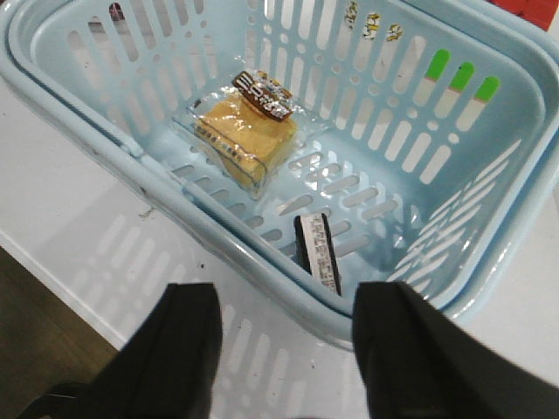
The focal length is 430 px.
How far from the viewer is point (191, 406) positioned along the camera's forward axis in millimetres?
73

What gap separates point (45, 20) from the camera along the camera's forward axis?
0.891 feet

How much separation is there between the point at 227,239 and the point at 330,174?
244 millimetres

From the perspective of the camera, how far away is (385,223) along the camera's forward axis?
403 millimetres

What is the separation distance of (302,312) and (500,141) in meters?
0.20

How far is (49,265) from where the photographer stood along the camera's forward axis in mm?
380

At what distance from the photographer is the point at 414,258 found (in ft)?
1.04

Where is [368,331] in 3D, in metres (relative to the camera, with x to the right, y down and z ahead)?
(0.020, 0.029, 0.095)

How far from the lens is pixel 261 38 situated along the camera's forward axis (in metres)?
0.41

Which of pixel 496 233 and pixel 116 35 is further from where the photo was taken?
pixel 116 35

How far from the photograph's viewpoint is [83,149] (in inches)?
9.35

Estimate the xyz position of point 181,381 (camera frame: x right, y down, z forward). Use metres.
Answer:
(-0.017, 0.032, 0.077)

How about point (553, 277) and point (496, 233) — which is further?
point (553, 277)

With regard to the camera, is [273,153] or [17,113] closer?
[273,153]

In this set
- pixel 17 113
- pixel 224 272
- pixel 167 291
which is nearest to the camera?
pixel 167 291

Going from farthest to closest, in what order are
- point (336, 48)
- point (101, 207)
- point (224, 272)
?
point (101, 207), point (224, 272), point (336, 48)

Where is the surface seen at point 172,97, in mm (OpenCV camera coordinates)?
(-99, -97, 411)

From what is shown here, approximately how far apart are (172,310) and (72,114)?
0.17 m

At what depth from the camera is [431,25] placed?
0.952ft

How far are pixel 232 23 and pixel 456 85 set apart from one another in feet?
0.70

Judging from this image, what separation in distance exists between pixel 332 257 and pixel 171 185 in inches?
6.12

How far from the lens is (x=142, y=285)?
0.38 metres

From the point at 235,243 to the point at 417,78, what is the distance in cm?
21.2
